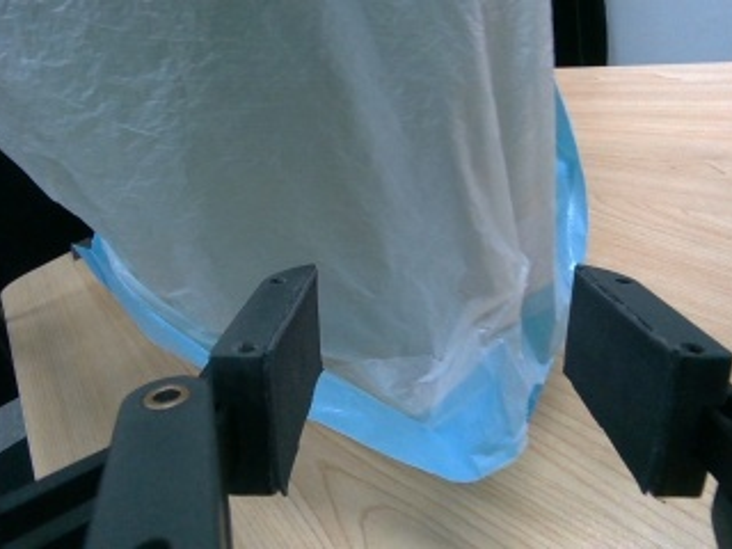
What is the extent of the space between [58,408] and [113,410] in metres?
0.043

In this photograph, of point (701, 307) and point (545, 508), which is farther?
point (701, 307)

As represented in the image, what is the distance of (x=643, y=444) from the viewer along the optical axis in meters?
0.073

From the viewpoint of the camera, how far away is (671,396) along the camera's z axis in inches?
2.67

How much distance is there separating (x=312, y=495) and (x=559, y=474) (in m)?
0.092

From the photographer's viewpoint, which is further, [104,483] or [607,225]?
[607,225]

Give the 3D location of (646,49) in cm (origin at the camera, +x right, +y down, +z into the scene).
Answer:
(94.6, -76.1, 160.1)

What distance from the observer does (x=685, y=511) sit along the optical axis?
14.4 centimetres

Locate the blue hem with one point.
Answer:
(456, 422)

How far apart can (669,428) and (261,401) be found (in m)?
0.059

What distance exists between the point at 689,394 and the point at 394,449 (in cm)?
10.6

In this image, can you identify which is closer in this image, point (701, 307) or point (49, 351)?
point (701, 307)

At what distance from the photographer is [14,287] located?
494mm

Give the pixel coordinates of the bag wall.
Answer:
(296, 147)

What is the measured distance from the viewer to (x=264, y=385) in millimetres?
72

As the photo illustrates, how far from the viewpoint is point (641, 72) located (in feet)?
1.551

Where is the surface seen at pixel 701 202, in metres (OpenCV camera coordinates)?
(0.191, -0.041, 0.268)

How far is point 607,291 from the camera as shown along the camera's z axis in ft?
0.285

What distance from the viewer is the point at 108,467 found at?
0.056 m
